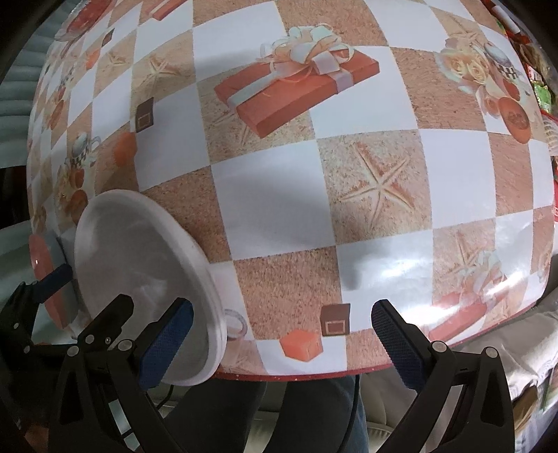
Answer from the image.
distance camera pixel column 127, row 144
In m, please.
0.118 m
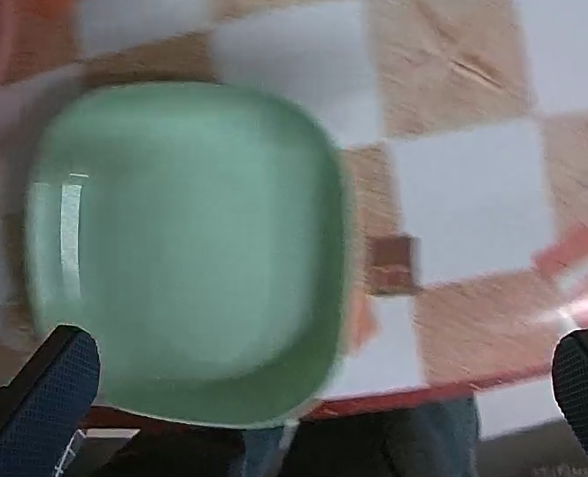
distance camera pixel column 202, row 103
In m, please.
0.226 m
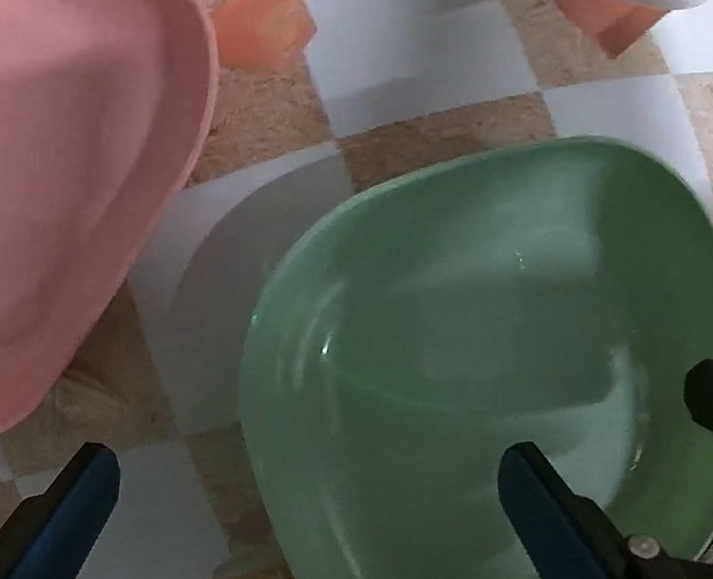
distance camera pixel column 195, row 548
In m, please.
0.128 m
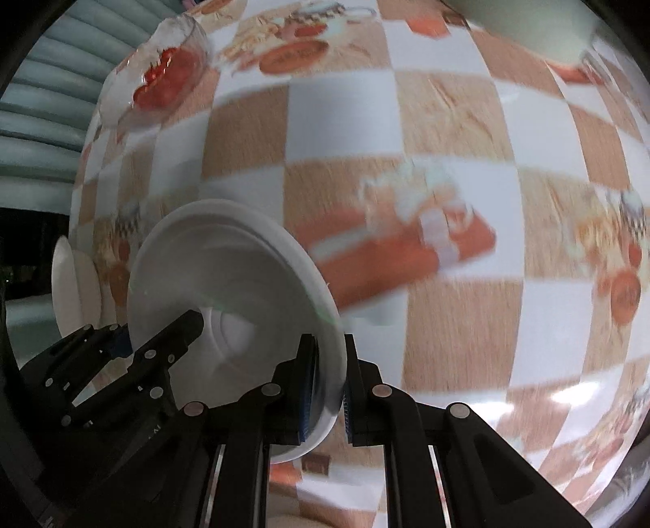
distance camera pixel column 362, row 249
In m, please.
0.129 m
